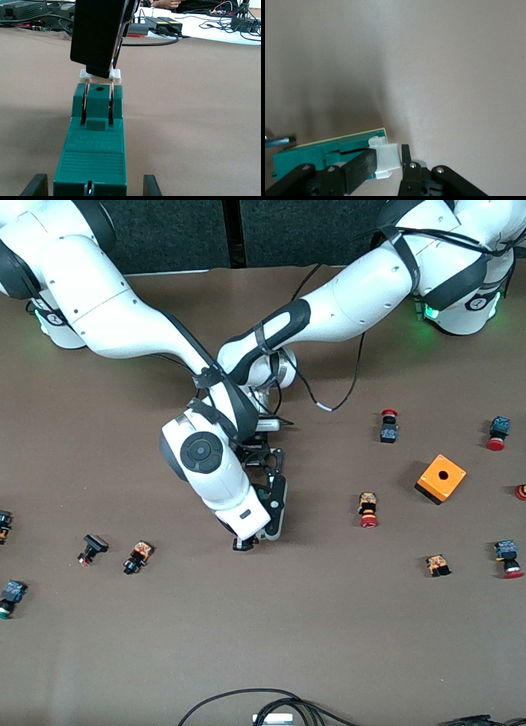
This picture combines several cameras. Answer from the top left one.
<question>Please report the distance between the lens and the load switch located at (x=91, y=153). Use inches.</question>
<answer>6.0 in</answer>
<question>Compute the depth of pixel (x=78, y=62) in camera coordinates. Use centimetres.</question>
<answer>17.7 cm</answer>
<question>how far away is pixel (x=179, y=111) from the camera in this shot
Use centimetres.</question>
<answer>27.8 cm</answer>
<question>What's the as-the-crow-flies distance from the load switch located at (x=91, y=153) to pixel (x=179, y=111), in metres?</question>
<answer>0.152 m</answer>
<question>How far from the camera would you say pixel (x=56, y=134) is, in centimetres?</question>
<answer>21.6 cm</answer>
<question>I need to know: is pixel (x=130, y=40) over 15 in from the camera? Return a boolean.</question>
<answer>True</answer>
